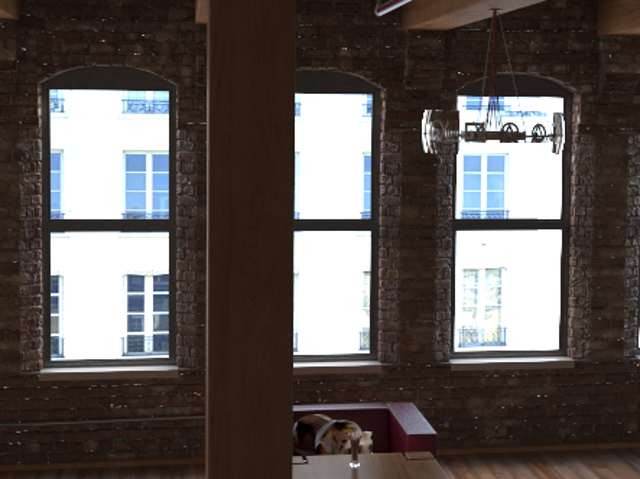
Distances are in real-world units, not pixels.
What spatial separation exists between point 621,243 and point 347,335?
218 centimetres

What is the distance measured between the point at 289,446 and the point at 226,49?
1387mm

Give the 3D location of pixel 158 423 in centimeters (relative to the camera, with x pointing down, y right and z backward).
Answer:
(131, -114, -928)

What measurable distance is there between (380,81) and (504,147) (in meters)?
2.52

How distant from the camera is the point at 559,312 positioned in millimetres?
9695

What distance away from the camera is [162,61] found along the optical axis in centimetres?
899

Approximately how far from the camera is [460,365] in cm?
948

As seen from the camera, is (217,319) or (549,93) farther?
(549,93)

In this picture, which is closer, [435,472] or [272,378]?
[272,378]

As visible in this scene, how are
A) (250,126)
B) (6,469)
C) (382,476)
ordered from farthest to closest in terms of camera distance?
(6,469) > (382,476) > (250,126)

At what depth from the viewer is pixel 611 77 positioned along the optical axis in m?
9.20

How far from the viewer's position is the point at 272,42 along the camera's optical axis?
435cm

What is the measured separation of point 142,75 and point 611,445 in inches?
175

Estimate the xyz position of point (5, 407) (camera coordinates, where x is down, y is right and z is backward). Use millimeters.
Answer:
(1166, -2179, -9165)

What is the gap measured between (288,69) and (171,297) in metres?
5.19

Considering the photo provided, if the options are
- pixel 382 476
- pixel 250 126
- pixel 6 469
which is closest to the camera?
pixel 250 126

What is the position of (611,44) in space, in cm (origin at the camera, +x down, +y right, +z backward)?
(-142, 212, -913)

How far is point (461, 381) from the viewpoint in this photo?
31.1ft

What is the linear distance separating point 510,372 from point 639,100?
226 centimetres

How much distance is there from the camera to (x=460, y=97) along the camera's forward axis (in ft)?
31.1

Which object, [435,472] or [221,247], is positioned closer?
[221,247]

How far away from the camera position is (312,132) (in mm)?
9389

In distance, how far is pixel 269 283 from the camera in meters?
4.44
